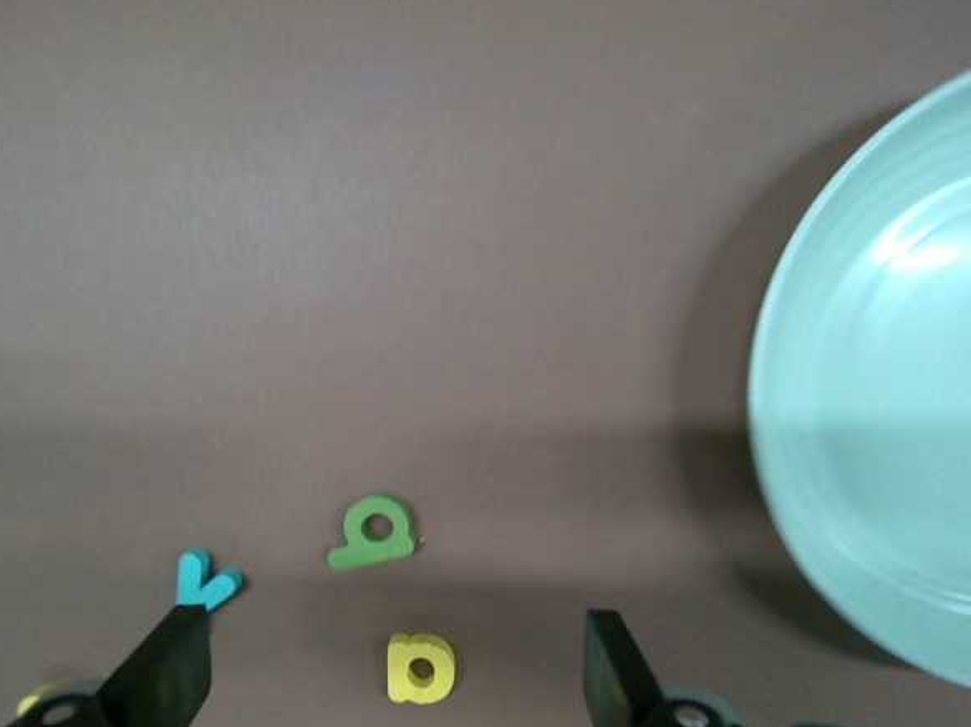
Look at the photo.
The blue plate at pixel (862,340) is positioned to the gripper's right.
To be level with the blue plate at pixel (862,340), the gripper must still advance 0.053 metres.
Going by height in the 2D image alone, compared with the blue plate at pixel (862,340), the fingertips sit lower.
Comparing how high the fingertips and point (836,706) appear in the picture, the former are higher.
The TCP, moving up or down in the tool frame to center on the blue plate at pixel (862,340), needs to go 0.071 metres up.
